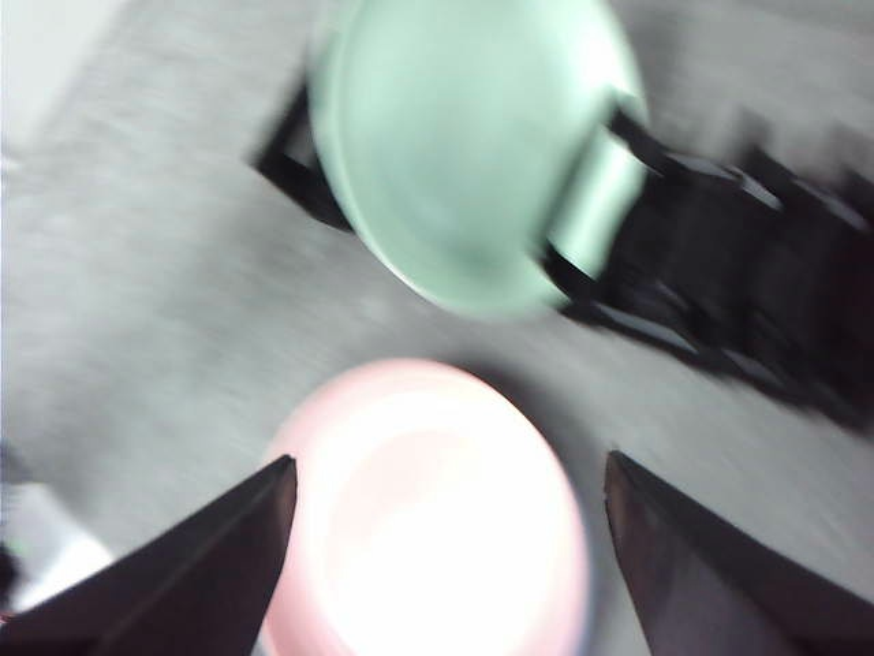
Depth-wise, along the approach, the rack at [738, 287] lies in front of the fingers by 7.9 in.
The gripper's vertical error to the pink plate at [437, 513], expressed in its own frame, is 6.5 in down.
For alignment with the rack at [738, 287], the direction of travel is right.
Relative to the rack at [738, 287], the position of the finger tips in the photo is lower.
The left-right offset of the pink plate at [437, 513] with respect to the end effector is 0.3 in to the left.
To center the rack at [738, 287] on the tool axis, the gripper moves 5.9 in to the right and 1.0 in down.
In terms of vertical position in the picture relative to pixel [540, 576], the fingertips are further up.
